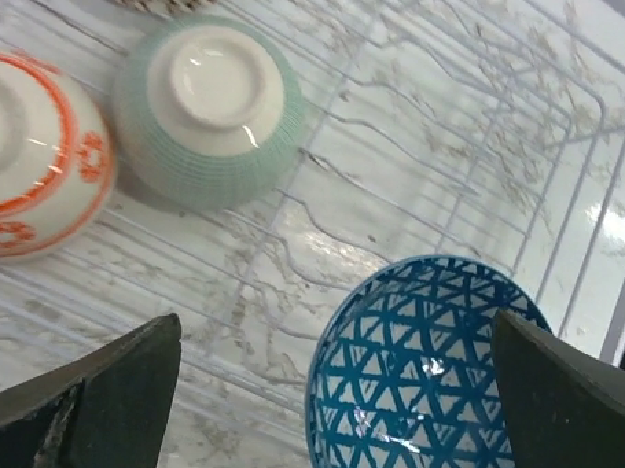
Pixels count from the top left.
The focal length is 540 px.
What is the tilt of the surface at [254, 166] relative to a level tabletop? 48 degrees
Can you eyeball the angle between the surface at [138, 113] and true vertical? 41 degrees
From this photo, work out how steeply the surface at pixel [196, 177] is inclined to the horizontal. 53 degrees
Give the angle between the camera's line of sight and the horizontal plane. 73 degrees
